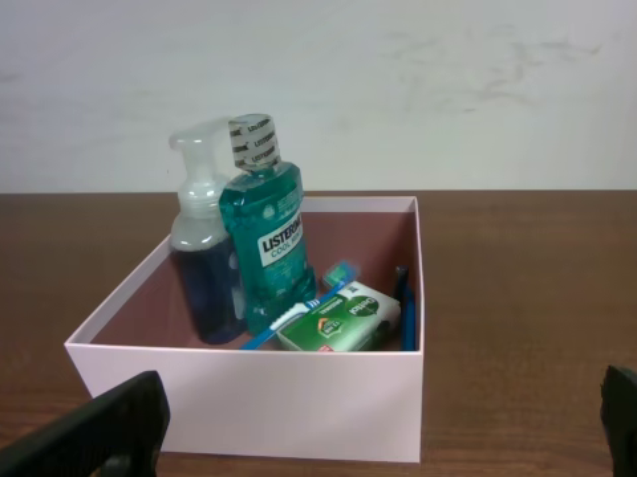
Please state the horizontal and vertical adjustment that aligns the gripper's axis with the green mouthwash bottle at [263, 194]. Left 7.8 cm, down 2.6 cm.
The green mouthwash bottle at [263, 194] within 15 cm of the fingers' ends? No.
